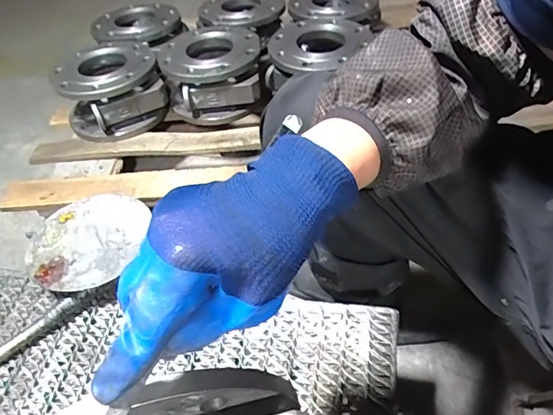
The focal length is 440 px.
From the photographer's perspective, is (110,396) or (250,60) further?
(250,60)

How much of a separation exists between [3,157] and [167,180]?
1.857ft

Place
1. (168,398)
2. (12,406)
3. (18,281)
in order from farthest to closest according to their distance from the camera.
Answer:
1. (18,281)
2. (12,406)
3. (168,398)

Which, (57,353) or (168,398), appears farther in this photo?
(57,353)

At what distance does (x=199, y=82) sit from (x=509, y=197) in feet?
2.177

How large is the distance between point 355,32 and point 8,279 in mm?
773

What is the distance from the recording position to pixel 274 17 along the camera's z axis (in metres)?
1.045

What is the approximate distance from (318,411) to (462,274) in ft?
0.678

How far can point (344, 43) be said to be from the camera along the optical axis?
0.892 m

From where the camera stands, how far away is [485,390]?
659 millimetres

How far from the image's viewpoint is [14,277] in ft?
1.999

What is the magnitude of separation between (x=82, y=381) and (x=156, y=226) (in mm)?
377

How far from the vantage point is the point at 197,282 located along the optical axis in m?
0.216

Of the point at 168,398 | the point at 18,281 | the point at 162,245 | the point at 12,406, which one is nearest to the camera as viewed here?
the point at 162,245

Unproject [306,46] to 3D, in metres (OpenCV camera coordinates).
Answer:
(0.062, -0.338, 0.926)

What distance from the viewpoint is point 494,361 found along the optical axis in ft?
2.255

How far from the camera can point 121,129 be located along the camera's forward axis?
91.5 centimetres

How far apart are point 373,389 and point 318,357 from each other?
0.067 m

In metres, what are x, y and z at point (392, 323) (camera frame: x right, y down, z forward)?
(0.135, 0.135, 0.513)

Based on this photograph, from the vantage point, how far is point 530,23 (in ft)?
0.871

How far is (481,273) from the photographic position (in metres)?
0.404

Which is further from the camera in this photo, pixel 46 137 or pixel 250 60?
pixel 46 137

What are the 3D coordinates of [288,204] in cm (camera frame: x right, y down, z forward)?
(0.6, -0.2, 23.6)
